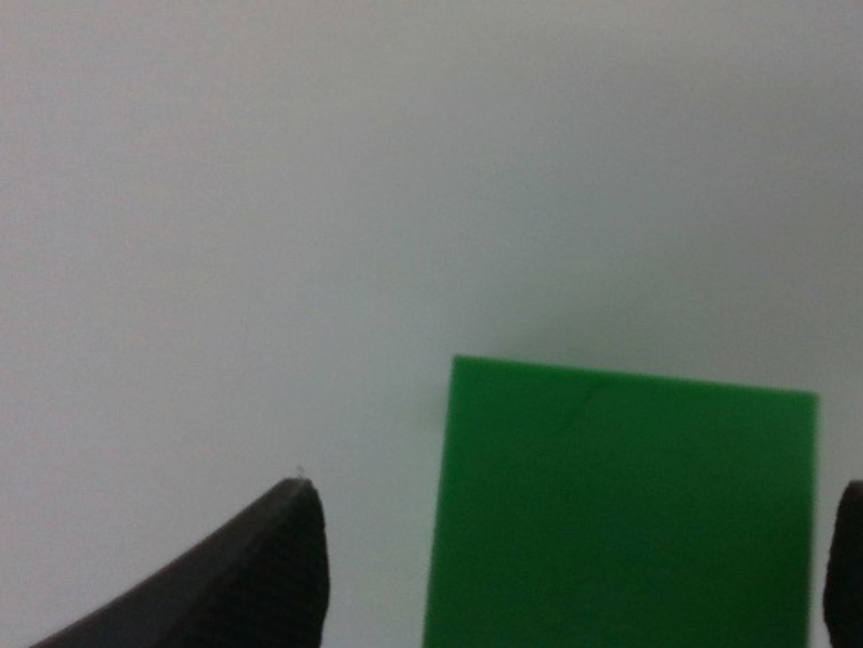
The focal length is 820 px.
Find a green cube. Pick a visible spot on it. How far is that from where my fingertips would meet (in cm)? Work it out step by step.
Where the fingertips would meet: pixel (577, 547), depth ≈ 11.9 cm
Green cube: pixel (623, 537), depth ≈ 11.7 cm
Ahead = object depth - fingertip depth = 11.7 - 11.9 = -0.2 cm
Right of the fingertips ≈ 0.6 cm
Down from the fingertips ≈ -0.2 cm
Total distance = sqrt(ahead^2 + right^2 + down^2) = sqrt((-0.2)^2 + 0.6^2 + (-0.2)^2) = 0.7 cm
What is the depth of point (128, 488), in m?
0.14
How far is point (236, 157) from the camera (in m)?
0.15
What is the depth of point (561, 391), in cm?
12.0
